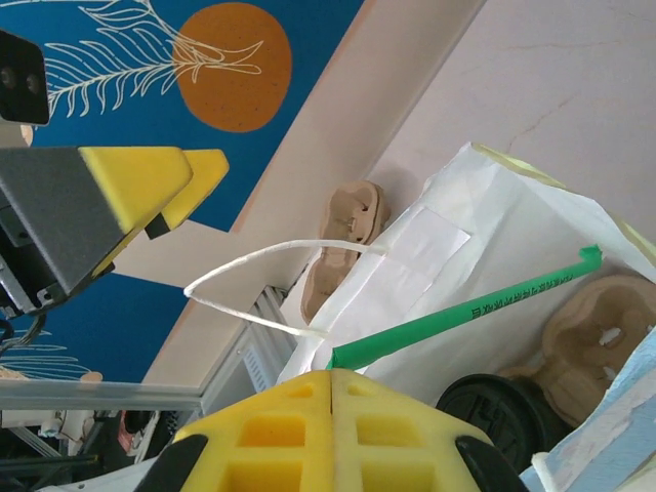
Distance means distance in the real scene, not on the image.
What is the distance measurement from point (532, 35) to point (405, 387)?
0.450m

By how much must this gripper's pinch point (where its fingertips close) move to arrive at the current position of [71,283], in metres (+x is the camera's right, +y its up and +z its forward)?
(-0.100, 0.019, 0.061)

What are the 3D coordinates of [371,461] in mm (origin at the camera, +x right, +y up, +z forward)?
(7, -31, 58)

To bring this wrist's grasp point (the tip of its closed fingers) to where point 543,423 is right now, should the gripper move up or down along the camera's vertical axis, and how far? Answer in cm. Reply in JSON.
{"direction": "down", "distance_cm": 8.7}

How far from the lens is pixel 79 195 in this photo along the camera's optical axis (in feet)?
0.489

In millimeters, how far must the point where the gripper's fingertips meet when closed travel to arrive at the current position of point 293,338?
583

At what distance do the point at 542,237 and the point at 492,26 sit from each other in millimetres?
403

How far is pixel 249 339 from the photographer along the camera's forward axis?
2.472 feet

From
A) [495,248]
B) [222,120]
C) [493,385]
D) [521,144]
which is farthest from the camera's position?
[222,120]

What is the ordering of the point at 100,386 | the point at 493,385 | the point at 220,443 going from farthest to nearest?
the point at 100,386
the point at 493,385
the point at 220,443

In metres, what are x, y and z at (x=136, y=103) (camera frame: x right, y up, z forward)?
(-0.233, 0.176, 0.493)

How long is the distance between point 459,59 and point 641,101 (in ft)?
0.813

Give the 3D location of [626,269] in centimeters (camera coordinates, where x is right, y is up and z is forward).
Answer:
(25.3, -1.9, 33.5)

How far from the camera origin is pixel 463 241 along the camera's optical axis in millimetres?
244

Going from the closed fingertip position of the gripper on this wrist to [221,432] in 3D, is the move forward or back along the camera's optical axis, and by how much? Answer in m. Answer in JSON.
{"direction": "back", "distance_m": 0.029}

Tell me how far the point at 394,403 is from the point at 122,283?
64.1 cm

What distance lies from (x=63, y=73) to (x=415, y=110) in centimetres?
45.7

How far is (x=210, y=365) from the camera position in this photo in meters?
0.808

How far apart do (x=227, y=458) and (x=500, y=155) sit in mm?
172

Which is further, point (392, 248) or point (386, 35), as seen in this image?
point (386, 35)

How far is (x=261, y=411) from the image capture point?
0.072 meters

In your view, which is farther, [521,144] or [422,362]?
[521,144]

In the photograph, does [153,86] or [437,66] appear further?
[437,66]

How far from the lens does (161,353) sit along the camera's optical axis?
73.4cm

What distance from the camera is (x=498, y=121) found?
491 millimetres

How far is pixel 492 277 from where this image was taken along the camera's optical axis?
0.910 feet

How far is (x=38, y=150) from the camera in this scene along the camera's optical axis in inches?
5.66
